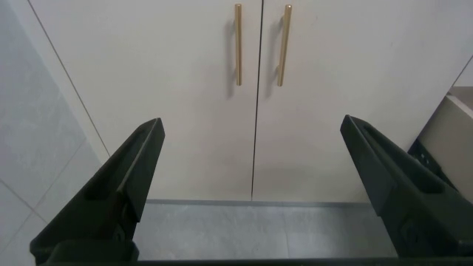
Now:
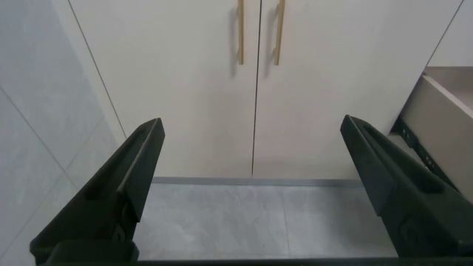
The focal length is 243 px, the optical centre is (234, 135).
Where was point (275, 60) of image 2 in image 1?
[278, 81]
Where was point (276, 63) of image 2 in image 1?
[280, 84]
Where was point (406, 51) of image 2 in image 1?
[430, 69]
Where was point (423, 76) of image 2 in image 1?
[447, 96]
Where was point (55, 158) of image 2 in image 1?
[20, 197]
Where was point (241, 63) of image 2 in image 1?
[238, 82]
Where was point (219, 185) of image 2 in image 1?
[216, 205]
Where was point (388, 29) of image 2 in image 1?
[410, 44]
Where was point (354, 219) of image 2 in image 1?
[363, 245]
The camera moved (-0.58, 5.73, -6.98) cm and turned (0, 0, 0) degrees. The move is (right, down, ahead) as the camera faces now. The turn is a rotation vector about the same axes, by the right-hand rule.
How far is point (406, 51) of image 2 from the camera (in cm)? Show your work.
Match in image 1: (430, 69)
Lens distortion: small
Corrected for the turn = (430, 69) rotated by (0, 0, 0) degrees = (430, 69)
Parallax in x = 430 − 406 = 24 px
Pixels from centre = 430 − 234 = 196 px
Depth = (focal length × move right − pixels from centre × move ahead) / parallax = (243 × (-0.58) − 196 × (-6.98)) / 24 = (-140.94 − (-1368.08)) / 24 = 1227.14 / 24 = 51.1 cm
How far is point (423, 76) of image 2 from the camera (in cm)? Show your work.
Match in image 1: (447, 96)
Lens distortion: small
Corrected for the turn = (447, 96) rotated by (0, 0, 0) degrees = (447, 96)
Parallax in x = 447 − 423 = 24 px
Pixels from centre = 447 − 234 = 213 px
Depth = (focal length × move right − pixels from centre × move ahead) / parallax = (243 × (-0.58) − 213 × (-6.98)) / 24 = (-140.94 − (-1486.74)) / 24 = 1345.8 / 24 = 56.1 cm
